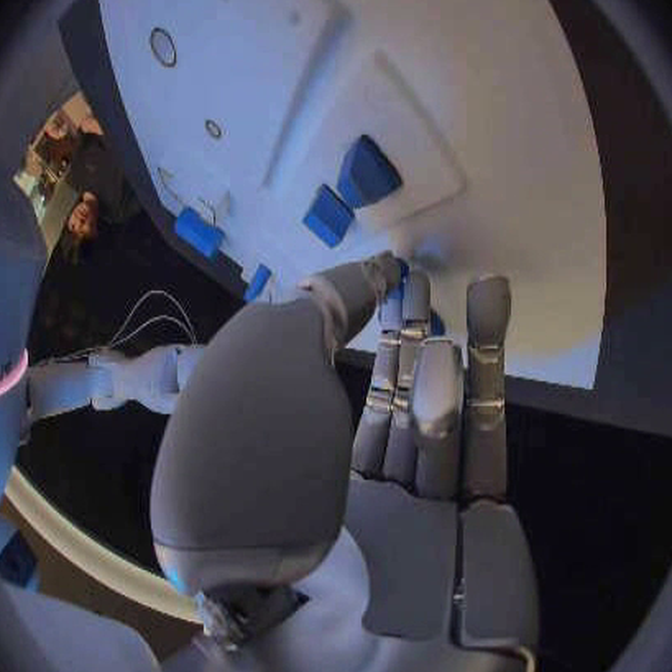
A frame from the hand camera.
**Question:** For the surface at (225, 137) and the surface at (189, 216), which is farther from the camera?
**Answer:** The surface at (189, 216)

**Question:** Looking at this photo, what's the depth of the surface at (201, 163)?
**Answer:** 14 centimetres

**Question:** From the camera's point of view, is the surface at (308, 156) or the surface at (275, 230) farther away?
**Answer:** The surface at (275, 230)

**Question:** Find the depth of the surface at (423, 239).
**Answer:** 11 centimetres

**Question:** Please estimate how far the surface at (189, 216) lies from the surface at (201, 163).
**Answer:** 11 centimetres

